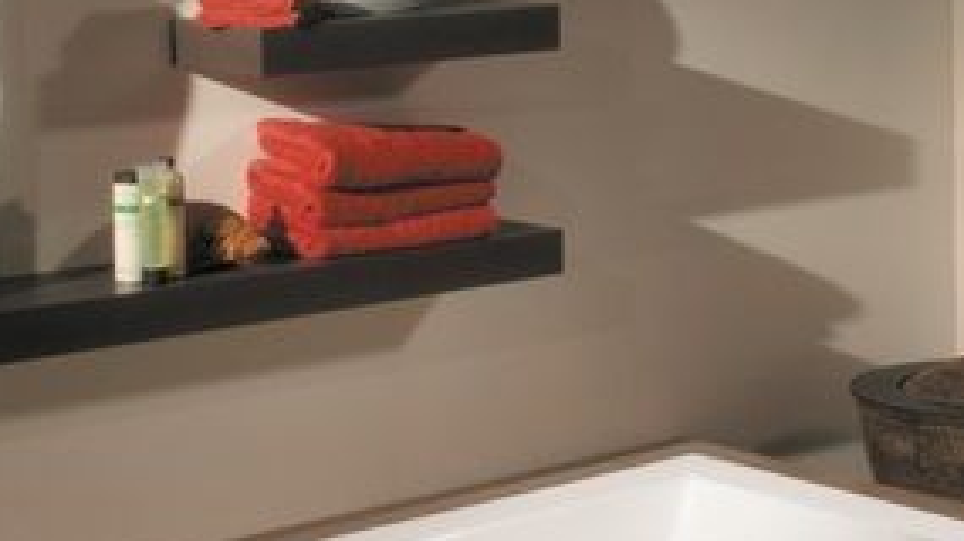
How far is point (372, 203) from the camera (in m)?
3.75
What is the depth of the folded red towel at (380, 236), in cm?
376.2
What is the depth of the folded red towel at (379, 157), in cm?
375.2
